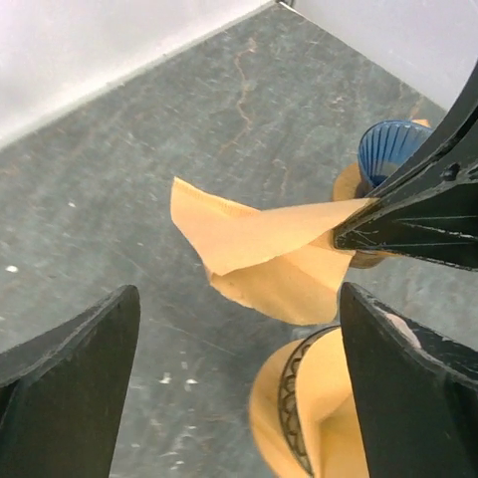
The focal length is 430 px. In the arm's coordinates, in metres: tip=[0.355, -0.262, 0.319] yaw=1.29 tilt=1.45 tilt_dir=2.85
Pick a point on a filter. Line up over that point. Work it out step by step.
Filter: pixel (393, 138)
Going straight down, the gripper lands at: (204, 433)
Offset right in the image ~ 0.148 m
Offset up in the image ~ 0.209 m
Image right, in the arm's axes = (cos(yaw), sin(yaw)) = (cos(1.29), sin(1.29)) = (0.277, 0.961)
Image up, in the arm's axes = (-sin(yaw), cos(yaw)) = (-0.961, 0.277)
Move = offset right * image right + offset up * image up = 0.148 * (0.277, 0.961) + 0.209 * (-0.961, 0.277) = (-0.160, 0.200) m
Goal = tip + move = (0.355, -0.262) + (-0.160, 0.200) = (0.195, -0.062) m
Length of the move = sqrt((-0.160)**2 + 0.200**2) = 0.256 m
Already lined up (within 0.02 m)? 0.256 >= 0.02, so no
